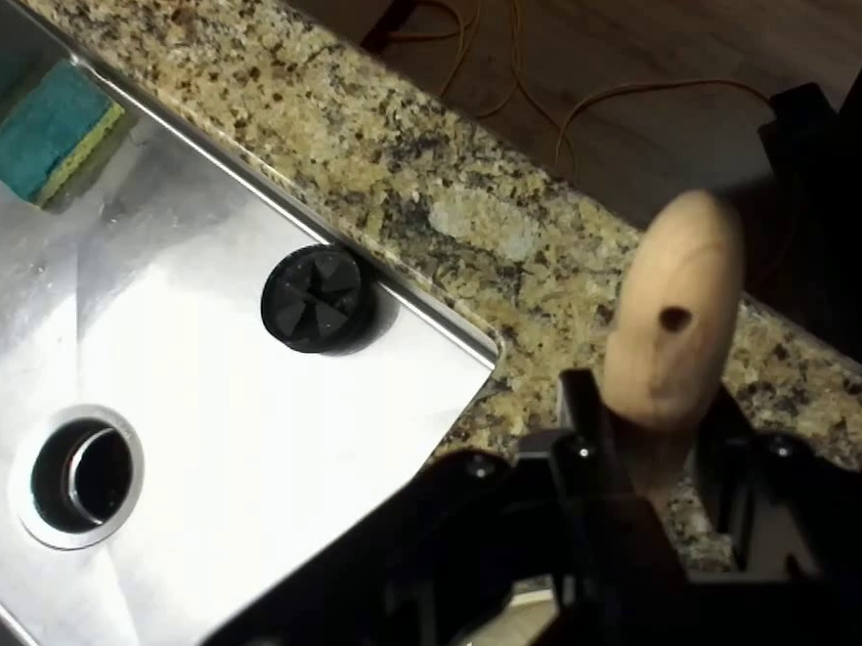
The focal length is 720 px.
Tell me how wide the sponge is. Tell me briefly.
2.9 inches or so.
Can you estimate how long the sponge is? Tell me briefly.
Around 4.3 inches, longest side.
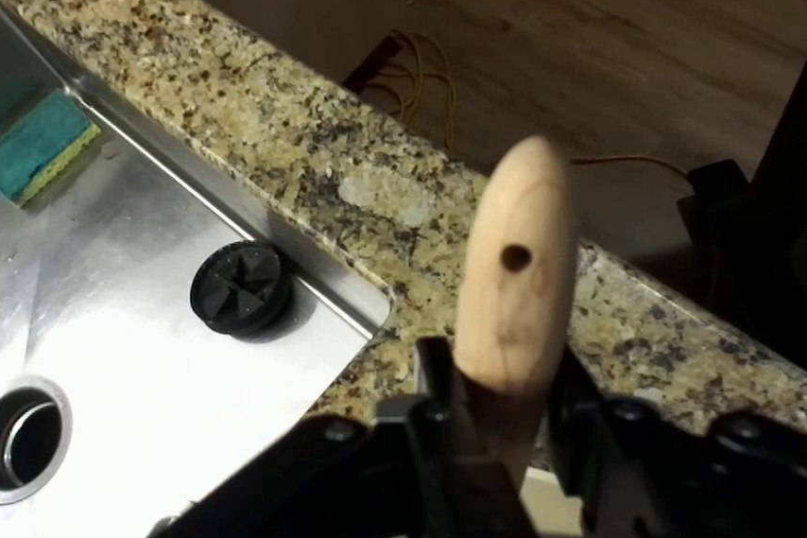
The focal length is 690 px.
Tell me how wide the pale wooden handle at x=522, y=257 is. Tell me briefly.
0.9 inches or so.
Can you estimate how long the pale wooden handle at x=522, y=257 is? Tell me briefly.
Around 2.5 inches, longest side.
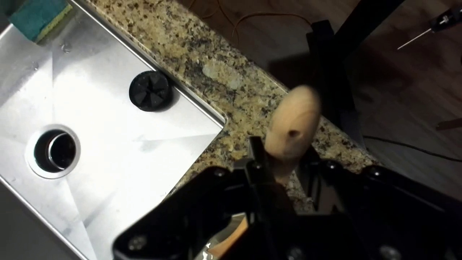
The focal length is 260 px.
Tell me how wide the black stopper is. Tell me briefly.
3.2 inches or so.
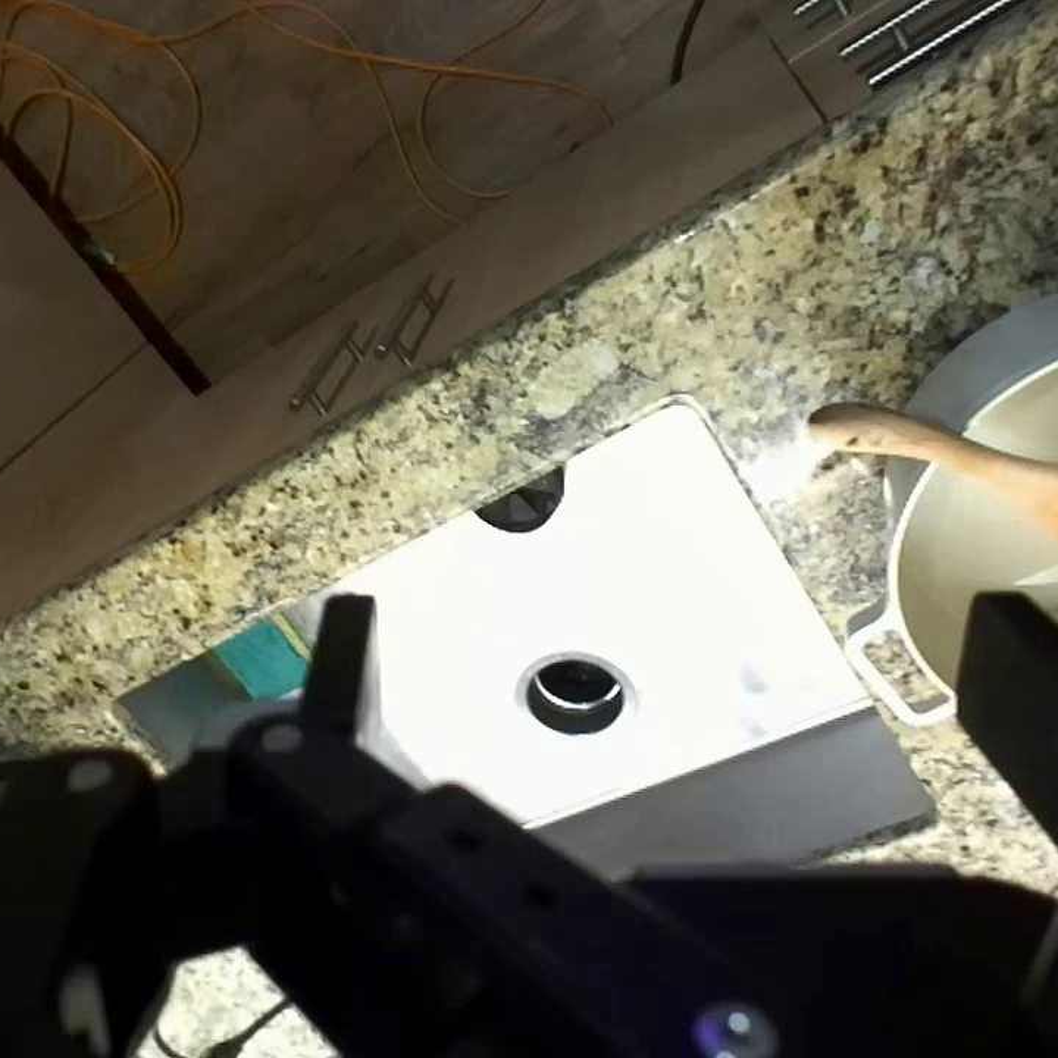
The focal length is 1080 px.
Tell me how wide the drain at x=578, y=692 is. Tell me briefly.
3.8 inches or so.
